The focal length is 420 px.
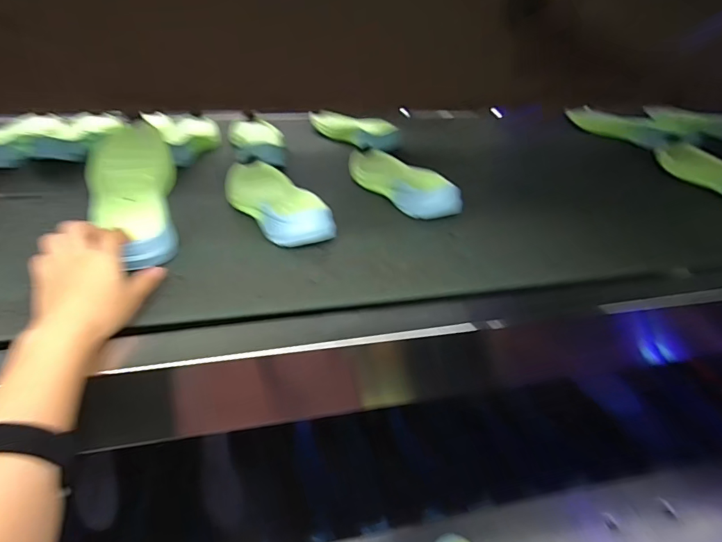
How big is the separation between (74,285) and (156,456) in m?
0.451

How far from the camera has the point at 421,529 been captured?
0.630 metres

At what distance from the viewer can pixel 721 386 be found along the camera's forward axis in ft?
3.769

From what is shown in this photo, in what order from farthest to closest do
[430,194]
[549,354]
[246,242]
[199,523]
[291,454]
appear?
[549,354]
[291,454]
[199,523]
[430,194]
[246,242]

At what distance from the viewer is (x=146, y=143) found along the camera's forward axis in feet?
1.759

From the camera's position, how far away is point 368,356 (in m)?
0.815

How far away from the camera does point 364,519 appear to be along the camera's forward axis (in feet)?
2.277

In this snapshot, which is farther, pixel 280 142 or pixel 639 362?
pixel 639 362

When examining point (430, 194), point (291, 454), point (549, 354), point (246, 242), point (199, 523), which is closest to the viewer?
point (246, 242)

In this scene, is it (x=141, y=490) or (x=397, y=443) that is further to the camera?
(x=397, y=443)

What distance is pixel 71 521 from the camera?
0.611 meters

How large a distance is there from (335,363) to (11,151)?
2.077 ft

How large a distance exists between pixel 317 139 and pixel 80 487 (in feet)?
2.419

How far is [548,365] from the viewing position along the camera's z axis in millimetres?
916

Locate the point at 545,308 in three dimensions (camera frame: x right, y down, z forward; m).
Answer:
(0.379, 0.078, 0.905)

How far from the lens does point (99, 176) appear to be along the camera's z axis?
477mm

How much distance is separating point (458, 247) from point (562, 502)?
499 mm

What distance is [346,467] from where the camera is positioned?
2.420 ft

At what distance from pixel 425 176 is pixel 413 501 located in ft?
1.818

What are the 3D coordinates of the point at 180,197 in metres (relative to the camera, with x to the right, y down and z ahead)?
(-0.259, -0.104, 0.581)

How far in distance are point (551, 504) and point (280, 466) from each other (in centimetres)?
45.8

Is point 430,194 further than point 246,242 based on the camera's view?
Yes

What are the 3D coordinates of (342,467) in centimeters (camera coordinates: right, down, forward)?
(-3.5, 35.0, 73.8)
